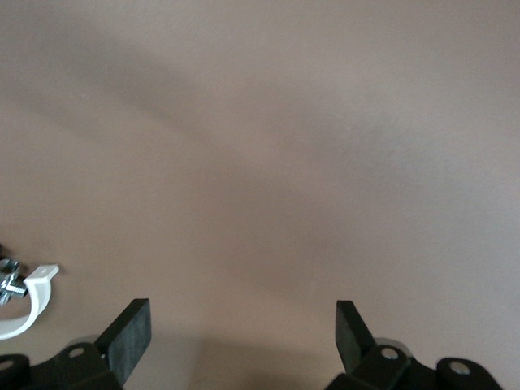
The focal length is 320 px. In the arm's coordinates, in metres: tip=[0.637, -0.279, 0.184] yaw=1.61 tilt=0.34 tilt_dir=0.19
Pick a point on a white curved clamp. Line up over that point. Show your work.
White curved clamp: pixel (41, 294)
Going straight down, the gripper lands at: (242, 183)
Offset right in the picture ~ -0.244 m
Offset up in the picture ~ -0.128 m
Picture right, in the arm's axes = (cos(yaw), sin(yaw)) = (cos(1.61), sin(1.61)) = (-0.039, 0.999)
Picture up, in the arm's axes = (-sin(yaw), cos(yaw)) = (-0.999, -0.039)
Move = offset right * picture right + offset up * picture up = -0.244 * (-0.039, 0.999) + (-0.128) * (-0.999, -0.039) = (0.137, -0.239) m
Target = tip + move = (0.637, -0.279) + (0.137, -0.239) = (0.774, -0.518) m
Distance to move = sqrt(0.137**2 + (-0.239)**2) = 0.275 m
Lined up before moving (within 0.02 m)? 0.275 >= 0.02, so no
